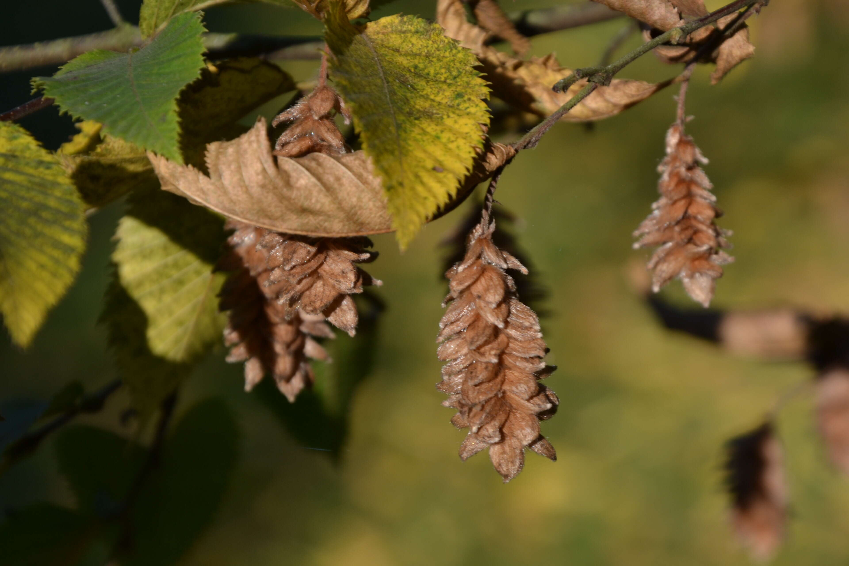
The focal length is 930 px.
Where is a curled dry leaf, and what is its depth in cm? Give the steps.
Pixel: (298, 187)
Endpoints: (160, 182), (502, 164)
Span in the image = sqrt((502 - 160)^2 + (182 - 164)^2) = 342 px
Actual span ≈ 6.5 cm
Distance from the camera = focal length * actual span / span in the image = 930 * 6.5 / 342 = 17.7 cm
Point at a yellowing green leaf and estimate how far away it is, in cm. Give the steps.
Pixel: (409, 109)
Endpoints: (382, 18), (440, 206)
Span in the image = sqrt((440 - 382)^2 + (206 - 18)^2) = 197 px
Actual span ≈ 3.8 cm
Distance from the camera = focal length * actual span / span in the image = 930 * 3.8 / 197 = 17.9 cm
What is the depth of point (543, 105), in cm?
22.2
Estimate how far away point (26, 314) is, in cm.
16.9
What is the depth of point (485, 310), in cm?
18.6
